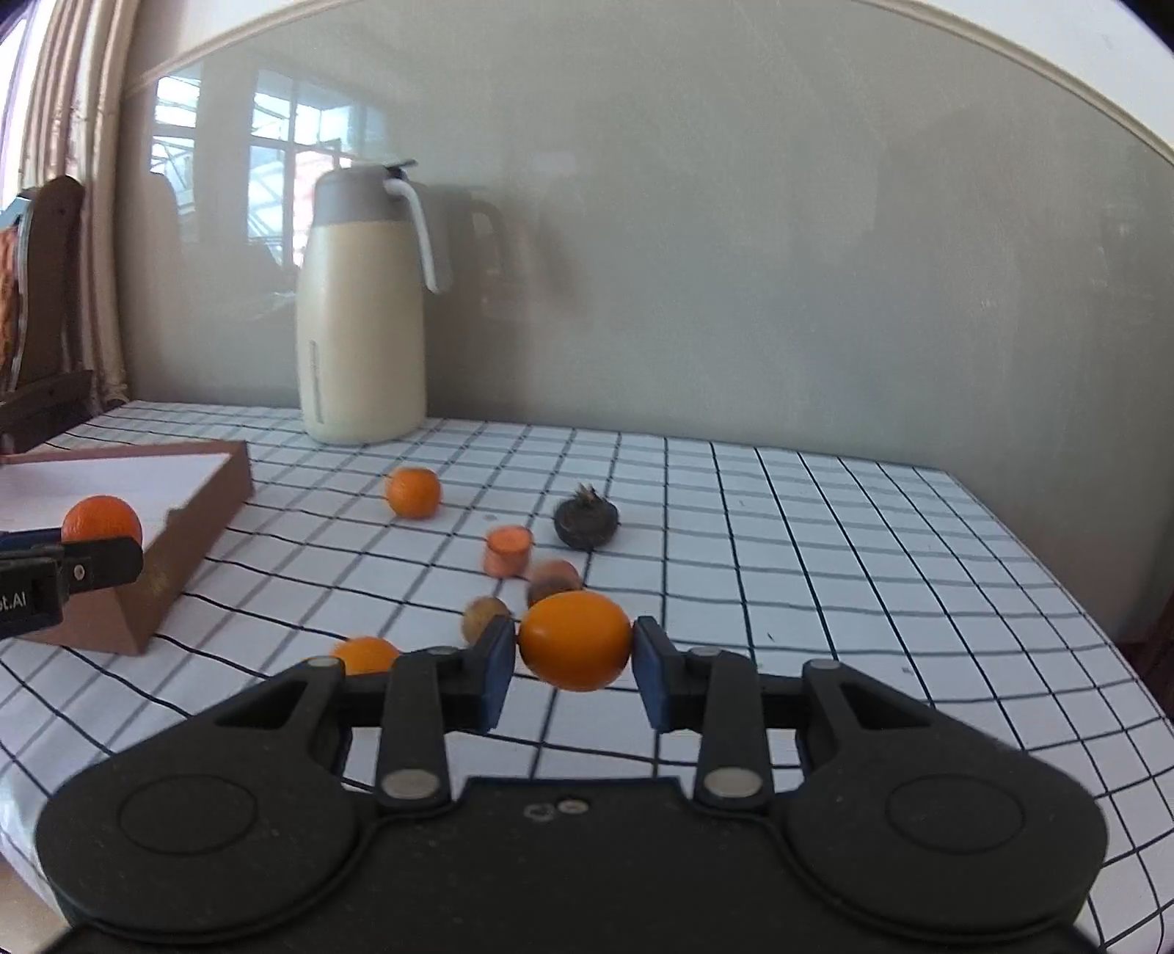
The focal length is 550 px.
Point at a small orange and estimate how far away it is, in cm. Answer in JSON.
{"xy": [413, 492], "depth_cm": 36.8}
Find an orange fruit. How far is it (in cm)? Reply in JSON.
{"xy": [572, 637], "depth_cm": 13.0}
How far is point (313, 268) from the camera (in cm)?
44.4
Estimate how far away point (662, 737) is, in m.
0.214
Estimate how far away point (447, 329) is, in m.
0.585
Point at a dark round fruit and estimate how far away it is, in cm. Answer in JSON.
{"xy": [585, 521], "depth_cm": 34.7}
